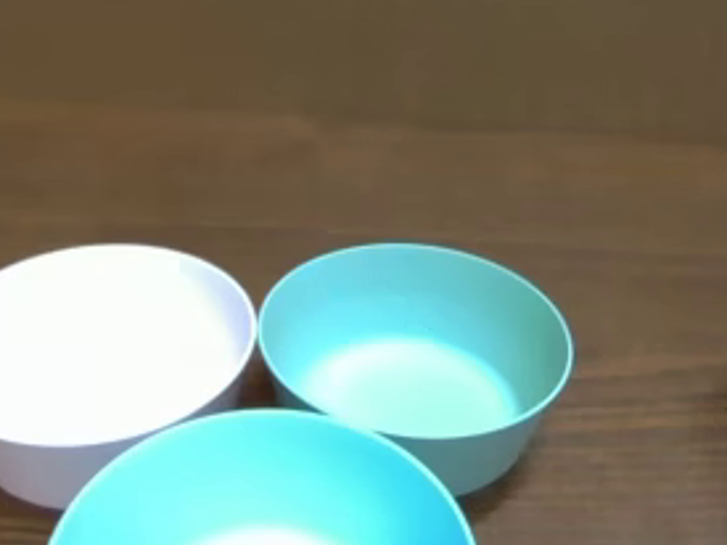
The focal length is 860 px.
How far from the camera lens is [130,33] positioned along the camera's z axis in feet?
1.944

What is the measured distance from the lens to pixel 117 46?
598mm

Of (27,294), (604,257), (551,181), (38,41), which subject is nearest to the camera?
(27,294)

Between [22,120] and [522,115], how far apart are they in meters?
0.352

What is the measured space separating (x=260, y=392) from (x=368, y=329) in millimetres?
64

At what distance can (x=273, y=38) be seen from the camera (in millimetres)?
589

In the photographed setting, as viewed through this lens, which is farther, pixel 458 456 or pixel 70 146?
pixel 70 146

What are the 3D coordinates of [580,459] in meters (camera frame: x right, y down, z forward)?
(0.086, 0.074, 0.345)

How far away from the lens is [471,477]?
1.008ft

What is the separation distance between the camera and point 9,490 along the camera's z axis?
0.305 metres

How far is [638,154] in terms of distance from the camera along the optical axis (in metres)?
0.590

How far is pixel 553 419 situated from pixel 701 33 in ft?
1.107

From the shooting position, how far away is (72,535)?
24.5 cm

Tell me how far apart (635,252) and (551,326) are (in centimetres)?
15.8

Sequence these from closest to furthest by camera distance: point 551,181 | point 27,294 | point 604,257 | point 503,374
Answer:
point 27,294, point 503,374, point 604,257, point 551,181

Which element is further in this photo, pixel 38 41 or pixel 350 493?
pixel 38 41

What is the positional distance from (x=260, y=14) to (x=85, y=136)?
0.144m

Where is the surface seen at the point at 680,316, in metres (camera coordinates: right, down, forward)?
(0.158, 0.021, 0.432)

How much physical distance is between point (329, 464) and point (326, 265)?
0.104 meters

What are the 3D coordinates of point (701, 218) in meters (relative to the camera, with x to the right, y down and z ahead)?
(0.205, -0.033, 0.520)

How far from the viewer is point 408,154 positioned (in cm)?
57.2

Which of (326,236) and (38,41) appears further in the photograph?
(38,41)

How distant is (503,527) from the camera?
1.034 ft
